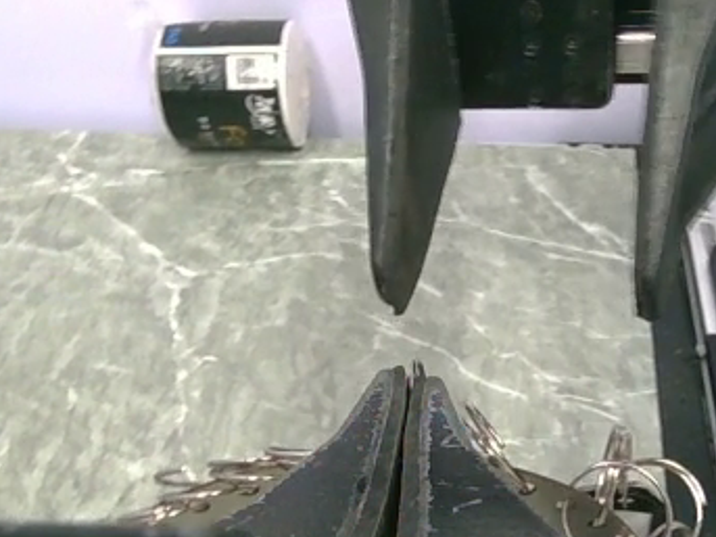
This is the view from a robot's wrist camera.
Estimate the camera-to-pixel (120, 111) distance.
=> ~80.2 cm.
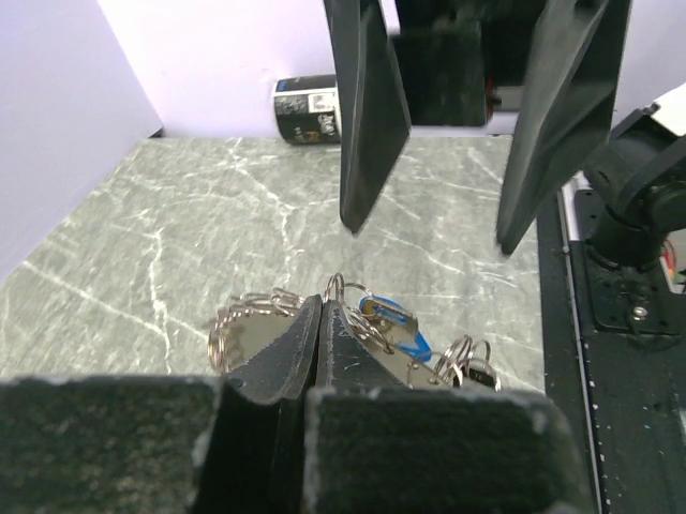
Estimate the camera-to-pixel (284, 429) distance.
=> ~4.9 cm.
